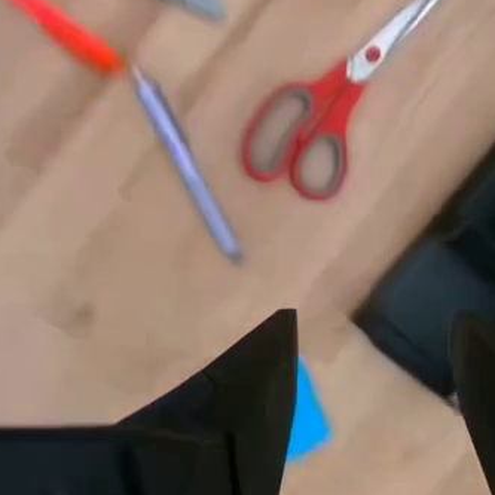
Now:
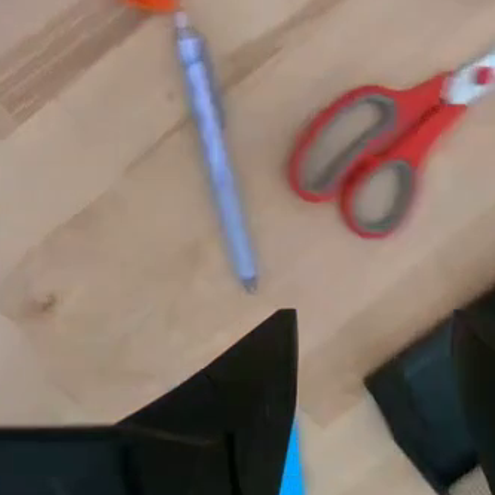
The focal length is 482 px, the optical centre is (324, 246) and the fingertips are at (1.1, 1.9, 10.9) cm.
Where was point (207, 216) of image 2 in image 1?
[190, 212]
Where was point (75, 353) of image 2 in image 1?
[114, 347]
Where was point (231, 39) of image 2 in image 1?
[176, 77]
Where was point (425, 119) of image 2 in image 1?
[337, 99]
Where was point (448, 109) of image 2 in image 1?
[352, 86]
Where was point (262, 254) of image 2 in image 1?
[240, 232]
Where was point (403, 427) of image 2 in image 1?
[398, 353]
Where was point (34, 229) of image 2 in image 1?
[64, 255]
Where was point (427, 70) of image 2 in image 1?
[328, 61]
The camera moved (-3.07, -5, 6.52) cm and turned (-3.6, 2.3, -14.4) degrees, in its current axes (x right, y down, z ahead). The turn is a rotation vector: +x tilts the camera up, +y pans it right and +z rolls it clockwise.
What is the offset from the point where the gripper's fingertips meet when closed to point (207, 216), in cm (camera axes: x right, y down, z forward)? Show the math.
In image 1: (190, 212)
Lens distortion: small
Corrected for the turn = (190, 212) rotated by (3.6, -2.3, 14.4) degrees = (185, 146)
Parallax in y = 146 - 216 = -70 px
Pixels from centre = 146 - 246 = -100 px
Depth = (focal length * move down - pixels from centre * move ahead) / parallax = (482 * (-5) - (-100) * 6.52) / (-70) = (-2410 - (-652)) / (-70) = -1758 / (-70) = 25.1 cm
Right of the camera = (x - centre x) * depth / focal length = (207 - 324) * 25.1 / 482 = -6.1 cm
Down from the camera = (y - centre y) * depth / focal length = (216 - 246) * 25.1 / 482 = -1.6 cm
From the fingertips = (right, down, depth) - fingertips = (-6.1, -1.6, 25.1) - (1.1, 1.9, 10.9) = (-7.2, -3.5, 14.2) cm
Between the fingers? no
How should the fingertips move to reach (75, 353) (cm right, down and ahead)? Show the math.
In image 1: (114, 347)
Lens distortion: small
Corrected for the turn = (114, 347) rotated by (3.6, -2.3, 14.4) degrees = (77, 260)
Parallax in y = 260 - 353 = -93 px
Pixels from centre = 260 - 246 = 14 px
Depth = (focal length * move down - pixels from centre * move ahead) / parallax = (482 * (-5) - 14 * 6.52) / (-93) = (-2410 - 91.28) / (-93) = -2501.28 / (-93) = 26.9 cm
Right of the camera ≈ -14.1 cm
Down from the camera ≈ 6.0 cm
From the fingertips = (right, down, depth) - fingertips = (-14.1, 6.0, 26.9) - (1.1, 1.9, 10.9) = (-15.2, 4.1, 16.0) cm
Between the fingers? no
